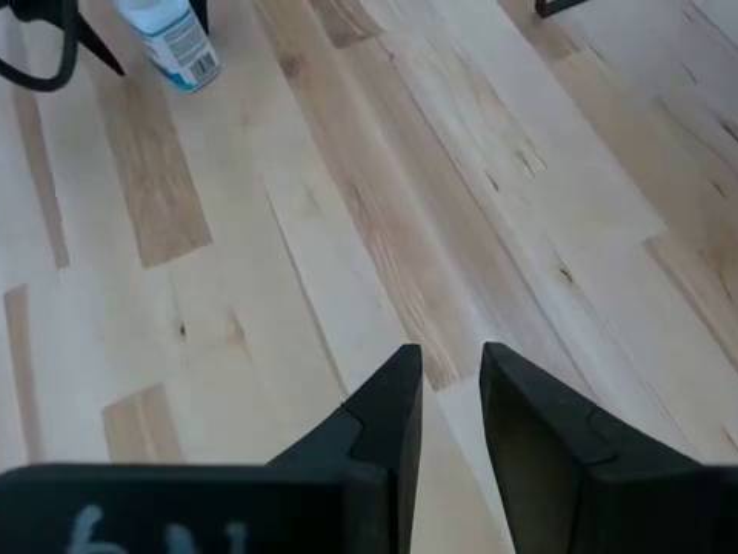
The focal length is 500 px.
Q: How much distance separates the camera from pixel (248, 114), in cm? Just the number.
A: 36.8
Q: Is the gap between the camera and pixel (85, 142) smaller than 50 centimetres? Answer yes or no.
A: yes
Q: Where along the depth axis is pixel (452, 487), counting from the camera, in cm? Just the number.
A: 25.5
